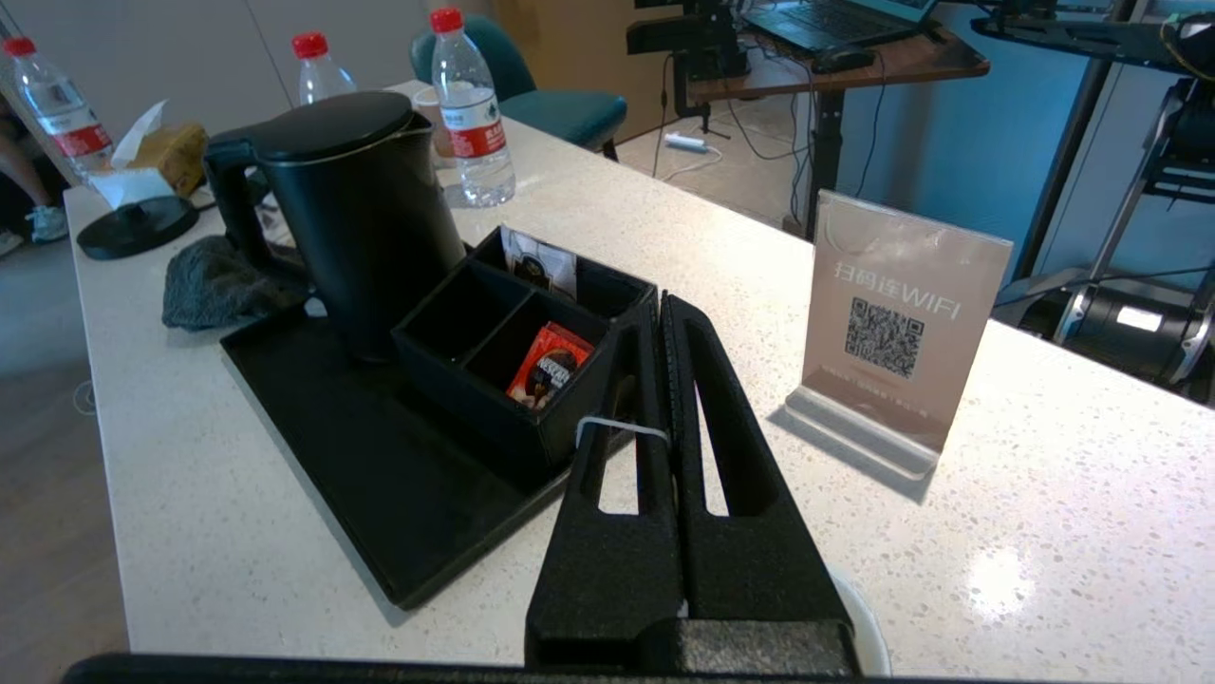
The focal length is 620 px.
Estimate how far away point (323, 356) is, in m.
0.556
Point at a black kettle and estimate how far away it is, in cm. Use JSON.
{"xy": [339, 153], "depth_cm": 43.2}
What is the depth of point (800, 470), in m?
0.395
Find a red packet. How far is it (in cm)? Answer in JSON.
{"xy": [558, 352], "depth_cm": 43.4}
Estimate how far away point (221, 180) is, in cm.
49.3
